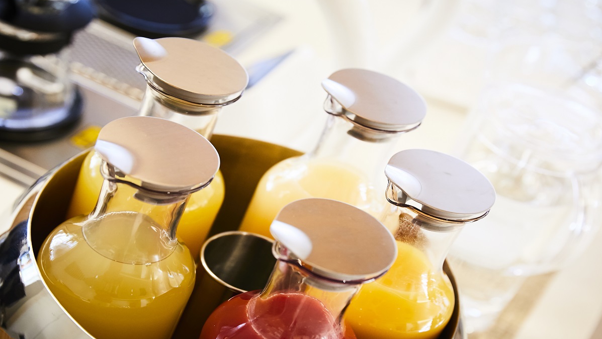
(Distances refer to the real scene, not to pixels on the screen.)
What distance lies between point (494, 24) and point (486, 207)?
0.91 m

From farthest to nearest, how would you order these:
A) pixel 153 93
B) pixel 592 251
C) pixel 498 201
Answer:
pixel 592 251, pixel 498 201, pixel 153 93

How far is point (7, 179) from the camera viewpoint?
631mm

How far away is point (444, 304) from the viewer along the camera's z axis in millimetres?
320

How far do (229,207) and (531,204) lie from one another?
39cm

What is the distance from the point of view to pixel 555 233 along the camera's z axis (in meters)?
0.62

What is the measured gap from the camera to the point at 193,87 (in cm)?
30

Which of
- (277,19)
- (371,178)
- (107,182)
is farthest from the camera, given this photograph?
(277,19)

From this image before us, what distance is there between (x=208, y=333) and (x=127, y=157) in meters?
0.09

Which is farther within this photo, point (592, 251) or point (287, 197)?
point (592, 251)

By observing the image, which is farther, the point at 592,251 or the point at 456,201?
the point at 592,251

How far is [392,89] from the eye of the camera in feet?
1.13

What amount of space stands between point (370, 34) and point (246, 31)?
0.55 m

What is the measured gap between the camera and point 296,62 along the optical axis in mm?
934

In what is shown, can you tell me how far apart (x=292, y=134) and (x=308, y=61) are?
7.6 inches

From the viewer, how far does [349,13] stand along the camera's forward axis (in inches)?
19.8

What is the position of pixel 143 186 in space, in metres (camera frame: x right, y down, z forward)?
(-0.06, 0.01, 0.24)

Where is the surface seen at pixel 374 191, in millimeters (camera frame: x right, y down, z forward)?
(43, 13, 369)

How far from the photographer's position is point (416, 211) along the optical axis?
288 mm

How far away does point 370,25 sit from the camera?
52 centimetres

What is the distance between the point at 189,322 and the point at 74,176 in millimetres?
102

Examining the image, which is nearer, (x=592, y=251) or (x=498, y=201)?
(x=498, y=201)

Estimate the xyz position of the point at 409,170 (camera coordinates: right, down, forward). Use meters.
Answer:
(0.05, 0.00, 0.29)
